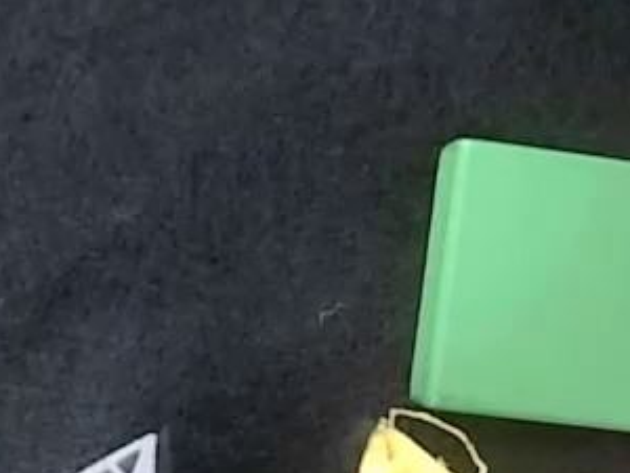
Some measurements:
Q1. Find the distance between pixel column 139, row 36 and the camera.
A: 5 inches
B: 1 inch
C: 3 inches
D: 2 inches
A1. A

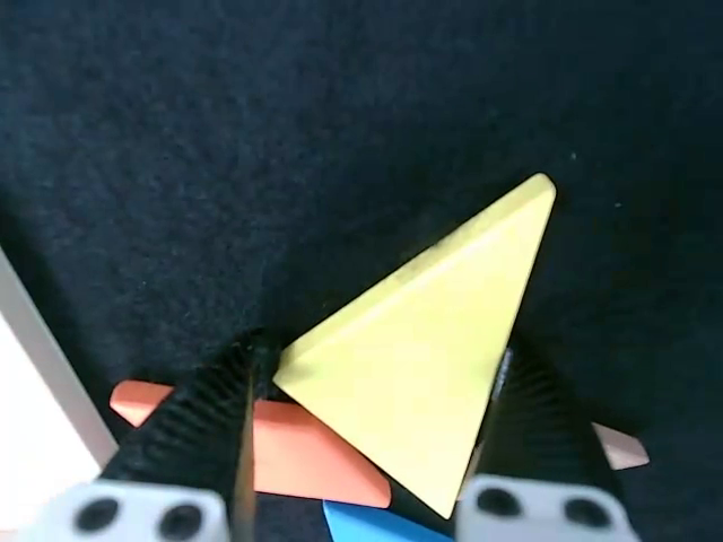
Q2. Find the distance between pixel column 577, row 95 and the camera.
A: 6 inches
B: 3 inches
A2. B

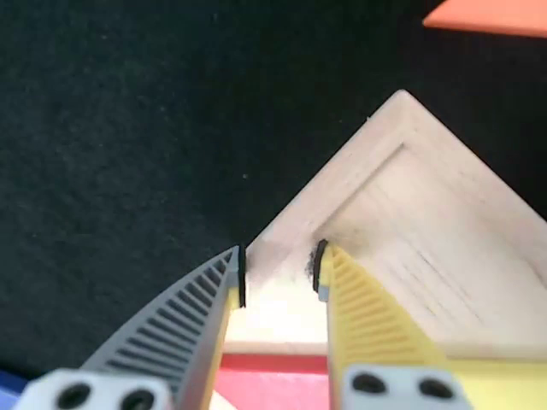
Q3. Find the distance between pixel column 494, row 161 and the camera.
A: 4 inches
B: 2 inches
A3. A

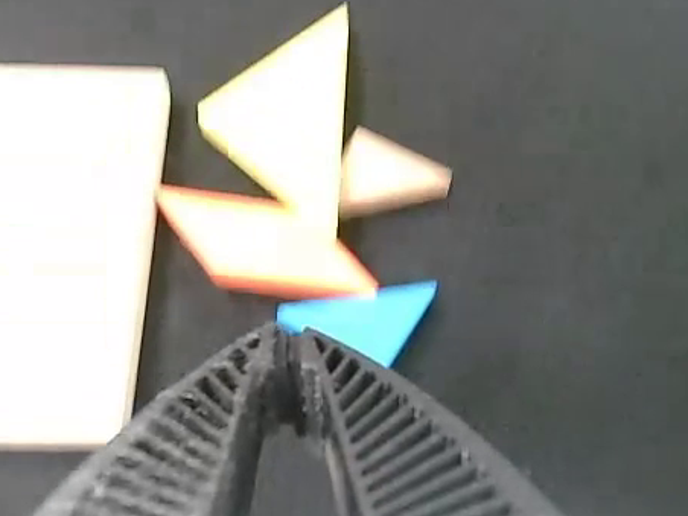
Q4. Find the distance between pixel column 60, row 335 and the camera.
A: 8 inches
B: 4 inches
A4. A

